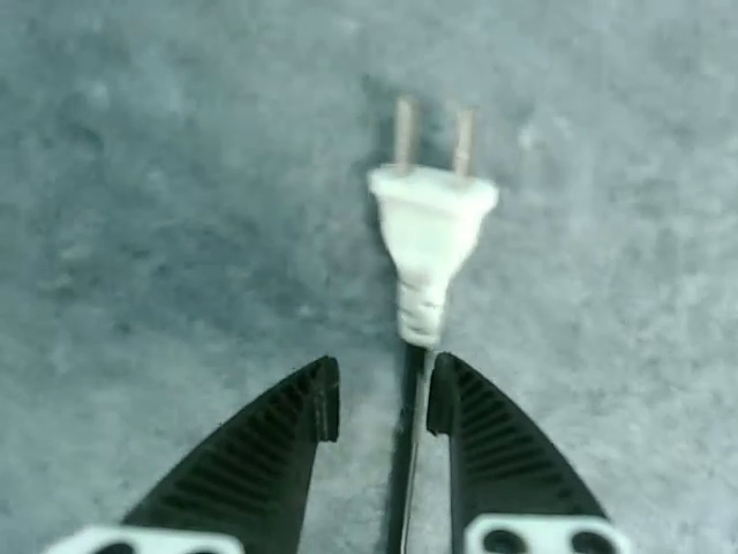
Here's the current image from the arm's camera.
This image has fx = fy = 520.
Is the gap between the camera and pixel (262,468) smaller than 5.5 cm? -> no
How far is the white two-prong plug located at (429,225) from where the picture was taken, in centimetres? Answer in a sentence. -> From the lens, the white two-prong plug located at (429,225) is about 12.0 cm away.
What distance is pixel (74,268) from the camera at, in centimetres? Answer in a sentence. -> In this image, the depth of pixel (74,268) is roughly 12.8 cm.
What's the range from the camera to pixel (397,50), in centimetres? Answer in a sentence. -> Seen from the camera, pixel (397,50) lies at a depth of 11.4 cm.
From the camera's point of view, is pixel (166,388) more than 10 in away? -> no
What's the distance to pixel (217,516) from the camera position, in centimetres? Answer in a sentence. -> In camera coordinates, pixel (217,516) has a depth of 8.2 cm.
